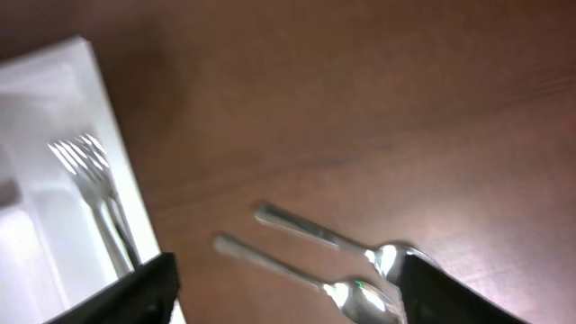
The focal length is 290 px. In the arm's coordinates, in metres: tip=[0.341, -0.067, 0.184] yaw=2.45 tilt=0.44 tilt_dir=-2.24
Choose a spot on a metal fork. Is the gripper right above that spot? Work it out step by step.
Metal fork: at (81, 153)
Where the gripper would land: (288, 198)
Offset right in the picture ≈ -0.205 m
Offset up in the picture ≈ 0.043 m
Picture right, in the arm's axes = (cos(yaw), sin(yaw)) = (cos(2.45), sin(2.45)) = (-0.770, 0.638)
Picture up, in the arm's axes = (-sin(yaw), cos(yaw)) = (-0.638, -0.770)
Move = offset right × picture right + offset up × picture up = -0.205 × (-0.770, 0.638) + 0.043 × (-0.638, -0.770) = (0.130, -0.164) m
Goal = tip + move = (0.341, -0.067) + (0.130, -0.164) = (0.471, -0.231) m
Length of the move = √(0.130² + (-0.164)²) = 0.209 m
Lined up (within 0.02 m)? 0.209 ≥ 0.02, so no
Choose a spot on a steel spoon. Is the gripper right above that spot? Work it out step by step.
Steel spoon: at (366, 306)
Where the gripper would land: (288, 198)
Offset right in the picture ≈ 0.079 m
Offset up in the picture ≈ -0.106 m
Picture right, in the arm's axes = (cos(yaw), sin(yaw)) = (cos(2.45), sin(2.45)) = (-0.770, 0.638)
Picture up, in the arm's axes = (-sin(yaw), cos(yaw)) = (-0.638, -0.770)
Move = offset right × picture right + offset up × picture up = 0.079 × (-0.770, 0.638) + (-0.106) × (-0.638, -0.770) = (0.007, 0.132) m
Goal = tip + move = (0.341, -0.067) + (0.007, 0.132) = (0.348, 0.065) m
Length of the move = √(0.007² + 0.132²) = 0.132 m
Lined up (within 0.02 m)? 0.132 ≥ 0.02, so no
